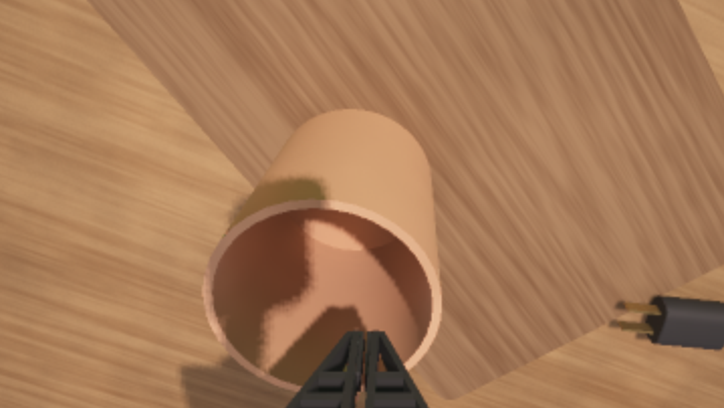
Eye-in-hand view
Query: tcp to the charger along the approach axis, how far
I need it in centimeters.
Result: 8.5
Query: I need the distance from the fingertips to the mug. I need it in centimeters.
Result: 10.2
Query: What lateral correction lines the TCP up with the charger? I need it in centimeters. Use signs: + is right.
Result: +15.7
